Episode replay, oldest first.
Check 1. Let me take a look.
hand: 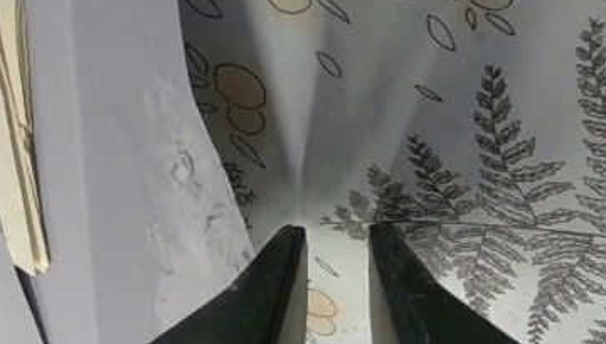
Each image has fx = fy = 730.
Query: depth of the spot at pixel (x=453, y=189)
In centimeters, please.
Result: 13.7cm
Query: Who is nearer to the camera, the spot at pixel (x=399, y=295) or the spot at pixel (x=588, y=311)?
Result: the spot at pixel (x=399, y=295)
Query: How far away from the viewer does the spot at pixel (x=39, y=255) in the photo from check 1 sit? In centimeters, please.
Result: 20.2cm
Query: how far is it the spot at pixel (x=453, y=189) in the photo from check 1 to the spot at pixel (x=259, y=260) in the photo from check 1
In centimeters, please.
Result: 4.0cm
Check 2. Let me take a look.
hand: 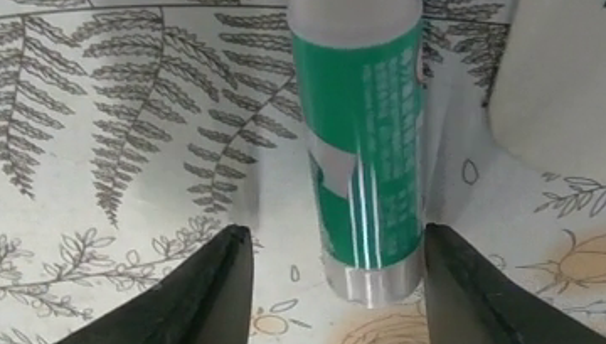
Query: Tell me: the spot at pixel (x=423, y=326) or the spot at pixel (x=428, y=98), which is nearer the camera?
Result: the spot at pixel (x=428, y=98)
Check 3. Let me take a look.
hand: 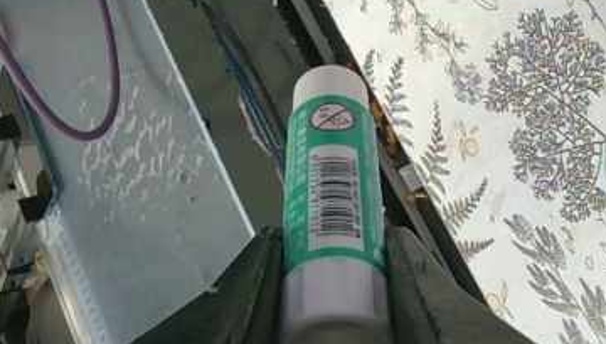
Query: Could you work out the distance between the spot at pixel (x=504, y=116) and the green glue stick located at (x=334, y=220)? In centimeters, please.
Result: 19.8cm
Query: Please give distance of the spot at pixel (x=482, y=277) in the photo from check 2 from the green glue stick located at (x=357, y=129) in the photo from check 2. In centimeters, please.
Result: 2.9cm
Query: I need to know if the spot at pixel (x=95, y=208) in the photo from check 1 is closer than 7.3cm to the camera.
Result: no
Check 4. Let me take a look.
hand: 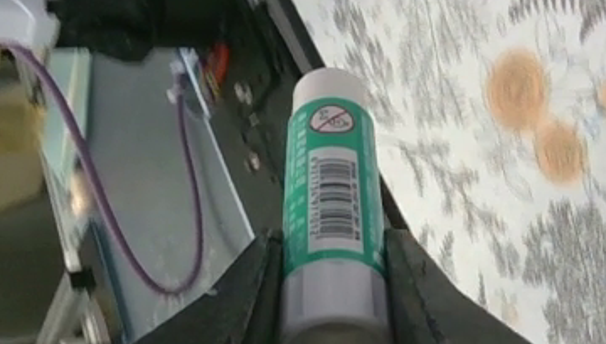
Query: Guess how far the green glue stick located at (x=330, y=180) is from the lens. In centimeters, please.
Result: 13.8cm
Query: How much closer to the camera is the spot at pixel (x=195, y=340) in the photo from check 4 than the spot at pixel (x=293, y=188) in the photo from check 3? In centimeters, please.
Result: 5.4cm
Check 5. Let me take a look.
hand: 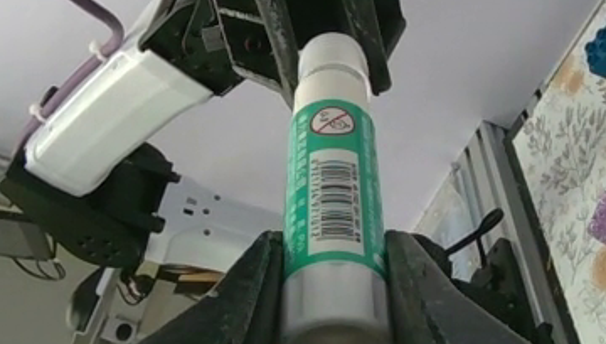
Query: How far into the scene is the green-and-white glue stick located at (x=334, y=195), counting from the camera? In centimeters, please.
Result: 13.5cm
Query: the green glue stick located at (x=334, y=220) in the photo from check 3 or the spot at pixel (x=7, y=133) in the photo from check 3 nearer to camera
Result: the green glue stick located at (x=334, y=220) in the photo from check 3
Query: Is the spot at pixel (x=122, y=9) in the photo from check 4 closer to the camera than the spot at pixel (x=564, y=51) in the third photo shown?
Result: no
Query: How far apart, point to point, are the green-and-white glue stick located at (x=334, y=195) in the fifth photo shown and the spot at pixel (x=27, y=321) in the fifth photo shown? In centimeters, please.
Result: 232.9cm
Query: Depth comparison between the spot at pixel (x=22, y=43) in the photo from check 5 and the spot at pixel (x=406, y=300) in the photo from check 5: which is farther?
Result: the spot at pixel (x=22, y=43) in the photo from check 5
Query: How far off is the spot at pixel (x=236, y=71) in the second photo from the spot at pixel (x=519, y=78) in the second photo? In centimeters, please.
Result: 4.9cm
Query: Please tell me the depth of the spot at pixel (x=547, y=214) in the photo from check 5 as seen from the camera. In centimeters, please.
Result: 68.3cm
